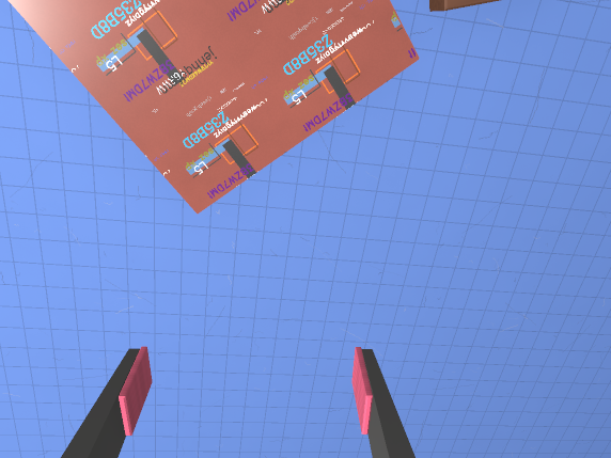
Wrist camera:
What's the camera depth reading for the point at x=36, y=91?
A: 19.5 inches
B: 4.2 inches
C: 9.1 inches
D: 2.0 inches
C
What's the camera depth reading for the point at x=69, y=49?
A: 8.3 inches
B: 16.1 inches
A
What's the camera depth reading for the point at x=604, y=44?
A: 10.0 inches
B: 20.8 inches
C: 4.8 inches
A
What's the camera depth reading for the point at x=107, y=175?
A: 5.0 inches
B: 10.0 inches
B
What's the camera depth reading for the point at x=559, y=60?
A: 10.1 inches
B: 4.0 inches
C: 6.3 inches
A
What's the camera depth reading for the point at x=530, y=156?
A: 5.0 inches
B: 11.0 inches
B
